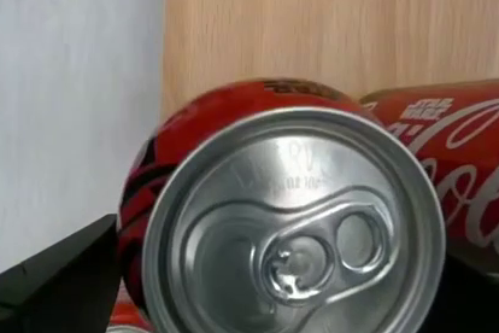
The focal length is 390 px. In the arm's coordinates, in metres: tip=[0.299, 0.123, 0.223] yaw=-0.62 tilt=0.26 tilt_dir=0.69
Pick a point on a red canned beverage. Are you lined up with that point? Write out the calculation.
Red canned beverage: at (294, 240)
Where the gripper would land: (251, 240)
Gap right in the image ≈ 0.002 m
Gap up in the image ≈ 0.010 m
Image right, in the arm's axes = (cos(yaw), sin(yaw)) = (cos(-0.62), sin(-0.62)) = (0.814, -0.581)
Image up, in the arm's axes = (-sin(yaw), cos(yaw)) = (0.581, 0.814)
Move = gap right × image right + gap up × image up = 0.002 × (0.814, -0.581) + 0.010 × (0.581, 0.814) = (0.007, 0.007) m
New position = tip + move = (0.299, 0.123) + (0.007, 0.007) = (0.306, 0.130) m
Distance to move = √(0.007² + 0.007²) = 0.010 m
Lined up (within 0.02 m)? 0.010 < 0.02, so yes
